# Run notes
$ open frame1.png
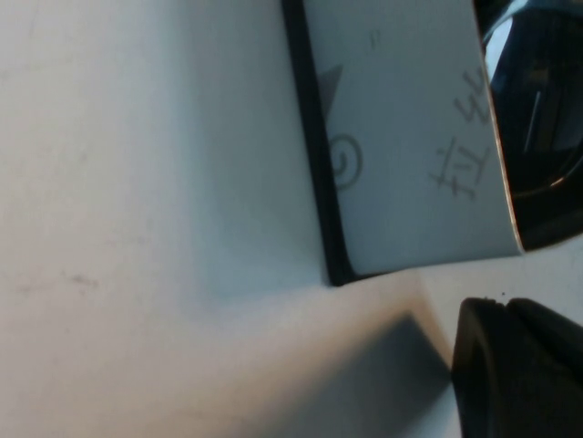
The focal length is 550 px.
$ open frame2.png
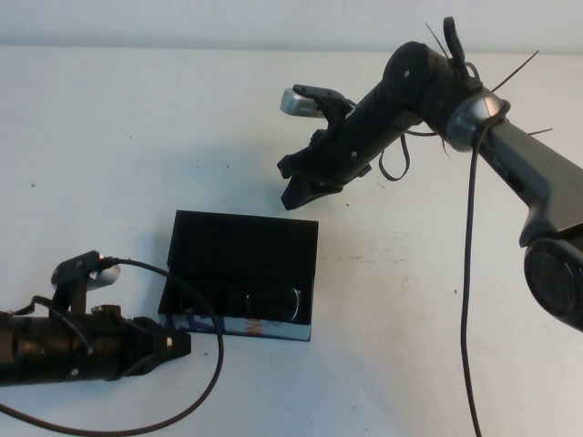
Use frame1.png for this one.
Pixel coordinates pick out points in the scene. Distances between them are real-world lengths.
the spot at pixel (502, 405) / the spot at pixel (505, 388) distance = 0.2in
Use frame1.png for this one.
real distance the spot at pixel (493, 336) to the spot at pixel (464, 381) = 0.6in
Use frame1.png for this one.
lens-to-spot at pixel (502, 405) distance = 2.9in
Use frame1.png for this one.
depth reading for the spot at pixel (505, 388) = 3.1in
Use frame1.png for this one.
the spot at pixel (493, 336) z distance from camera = 3.7in
